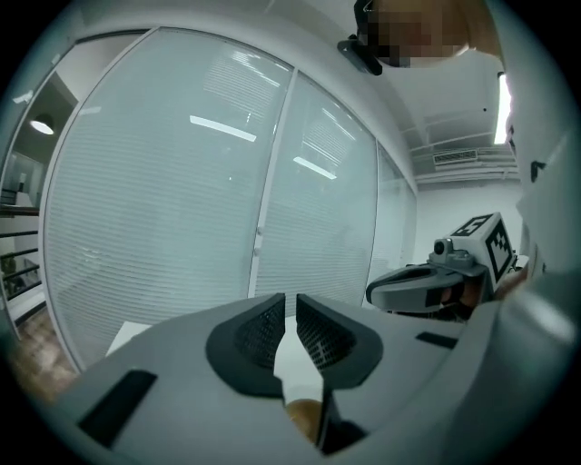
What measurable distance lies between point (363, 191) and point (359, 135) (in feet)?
1.98

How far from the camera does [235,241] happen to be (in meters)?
0.59

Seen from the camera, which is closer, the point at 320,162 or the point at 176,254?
the point at 176,254

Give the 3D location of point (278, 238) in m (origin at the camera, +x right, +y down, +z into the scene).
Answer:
(-0.061, 0.037, 0.695)

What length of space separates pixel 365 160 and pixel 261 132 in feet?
3.43

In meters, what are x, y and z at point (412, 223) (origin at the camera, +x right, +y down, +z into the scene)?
(2.340, -0.139, 2.114)

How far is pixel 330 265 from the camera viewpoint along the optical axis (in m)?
0.91

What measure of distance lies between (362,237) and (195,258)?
3.937 ft

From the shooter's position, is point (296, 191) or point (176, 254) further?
point (296, 191)

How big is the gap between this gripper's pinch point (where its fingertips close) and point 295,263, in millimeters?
657

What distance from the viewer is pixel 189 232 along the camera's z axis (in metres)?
0.49

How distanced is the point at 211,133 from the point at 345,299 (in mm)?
1405

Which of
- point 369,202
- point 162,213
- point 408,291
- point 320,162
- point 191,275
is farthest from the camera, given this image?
point 369,202

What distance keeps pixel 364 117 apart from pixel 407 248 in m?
2.12

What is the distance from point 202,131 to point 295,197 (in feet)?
1.88

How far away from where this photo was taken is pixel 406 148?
2.03 meters

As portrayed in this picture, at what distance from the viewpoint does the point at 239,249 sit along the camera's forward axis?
0.60m

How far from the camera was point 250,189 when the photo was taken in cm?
61.8

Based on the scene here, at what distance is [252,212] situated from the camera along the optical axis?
628 mm

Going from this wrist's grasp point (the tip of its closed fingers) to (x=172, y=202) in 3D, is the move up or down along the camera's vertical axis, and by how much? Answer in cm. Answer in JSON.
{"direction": "up", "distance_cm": 17.1}

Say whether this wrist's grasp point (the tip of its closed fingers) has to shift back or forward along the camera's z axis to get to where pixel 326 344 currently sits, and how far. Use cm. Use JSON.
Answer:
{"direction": "back", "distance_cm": 3.7}

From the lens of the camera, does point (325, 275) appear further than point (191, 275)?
Yes

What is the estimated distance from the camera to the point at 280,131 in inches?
26.69

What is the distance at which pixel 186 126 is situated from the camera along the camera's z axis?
1.451 ft

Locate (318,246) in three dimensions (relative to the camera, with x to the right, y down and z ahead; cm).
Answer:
(17.5, 9.6, 84.1)

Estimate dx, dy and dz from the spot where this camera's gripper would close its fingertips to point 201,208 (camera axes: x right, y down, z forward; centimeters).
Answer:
(-38.0, -14.9, 40.2)

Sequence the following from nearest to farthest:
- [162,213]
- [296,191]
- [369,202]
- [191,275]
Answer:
[162,213]
[191,275]
[296,191]
[369,202]
